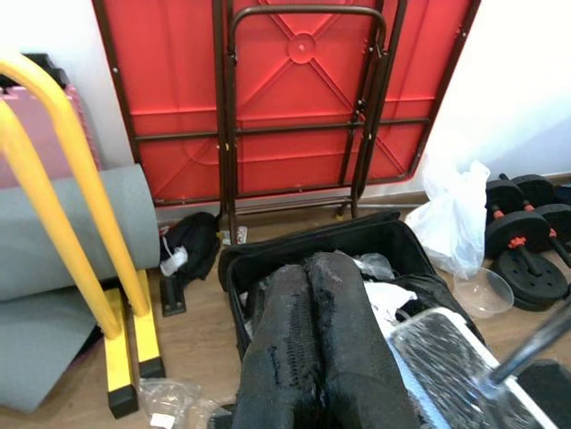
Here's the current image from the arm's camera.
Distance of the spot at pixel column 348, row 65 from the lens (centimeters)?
Roughly 89.6 centimeters.
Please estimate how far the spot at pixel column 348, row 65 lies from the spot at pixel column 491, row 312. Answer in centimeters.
Roughly 83.1 centimeters.
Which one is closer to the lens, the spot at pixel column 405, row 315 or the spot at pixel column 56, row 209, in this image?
The spot at pixel column 56, row 209.
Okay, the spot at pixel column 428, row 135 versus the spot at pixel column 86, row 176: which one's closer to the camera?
The spot at pixel column 86, row 176.
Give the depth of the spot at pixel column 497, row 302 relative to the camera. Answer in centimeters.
Roughly 110.7 centimeters.
